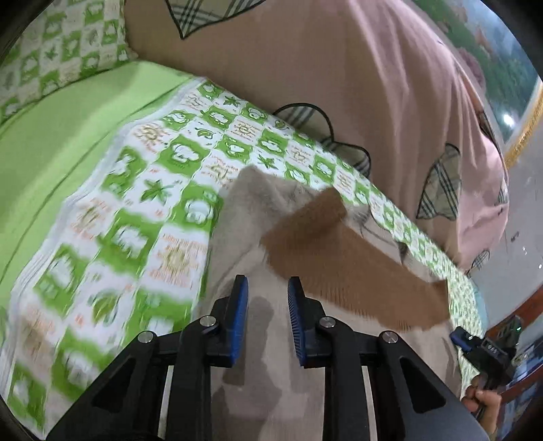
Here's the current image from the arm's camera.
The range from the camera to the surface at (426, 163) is 31.5 cm.
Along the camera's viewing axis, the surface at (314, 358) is 6.3 cm out.
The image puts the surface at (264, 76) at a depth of 25.5 cm.
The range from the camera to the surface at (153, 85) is 20.4 cm.
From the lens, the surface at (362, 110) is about 26.4 cm away.
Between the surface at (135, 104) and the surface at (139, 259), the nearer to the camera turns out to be the surface at (139, 259).
